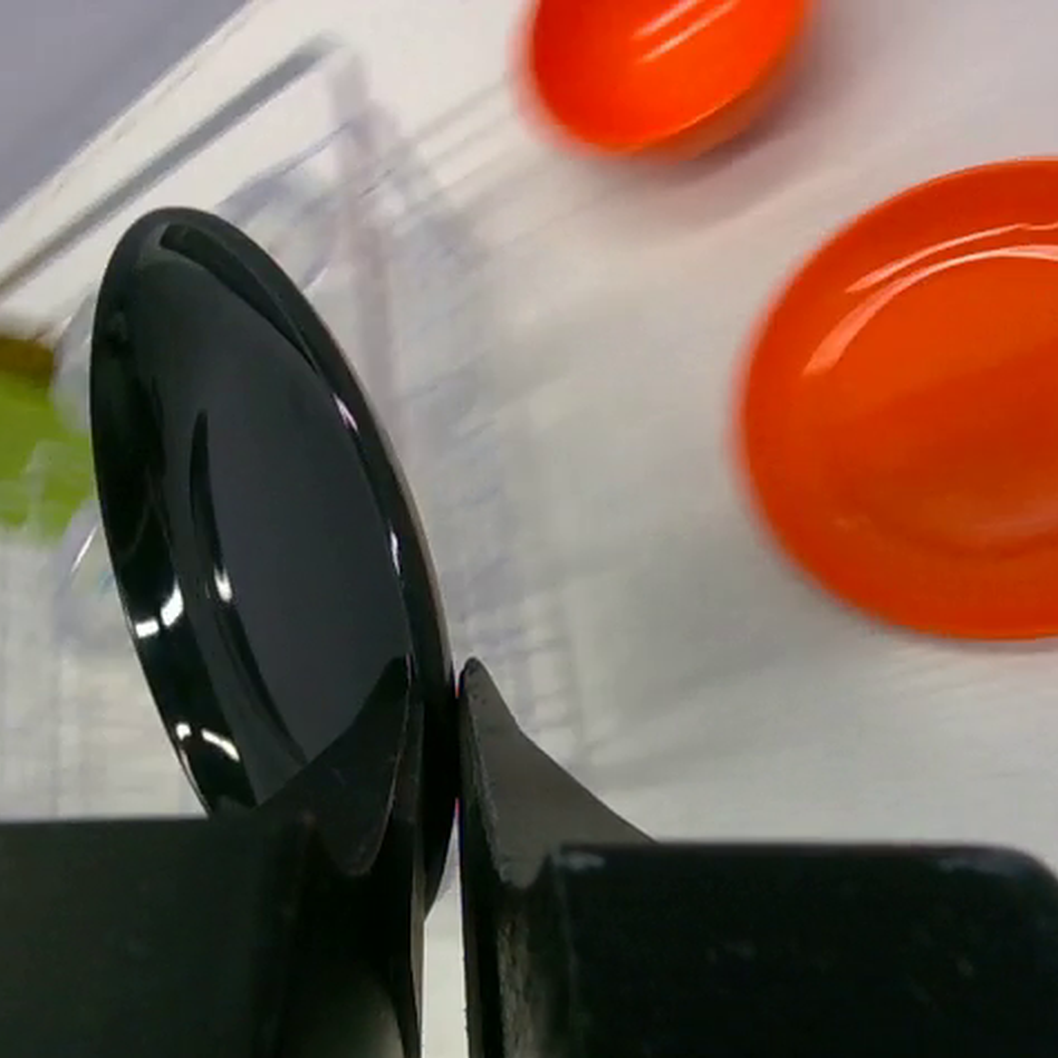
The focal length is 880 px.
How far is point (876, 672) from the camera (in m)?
0.285
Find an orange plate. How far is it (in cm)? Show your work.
Pixel: (943, 402)
Edge pixels: (941, 177), (941, 635)
Size in the image = 635 - 177 = 458 px
Actual size ≈ 14.9 cm
Distance = focal length · actual size / size in the image = 880 · 14.9 / 458 = 28.6 cm
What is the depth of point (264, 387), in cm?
17.5
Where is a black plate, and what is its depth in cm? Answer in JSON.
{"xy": [273, 570], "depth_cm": 19.1}
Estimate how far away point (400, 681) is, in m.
0.132
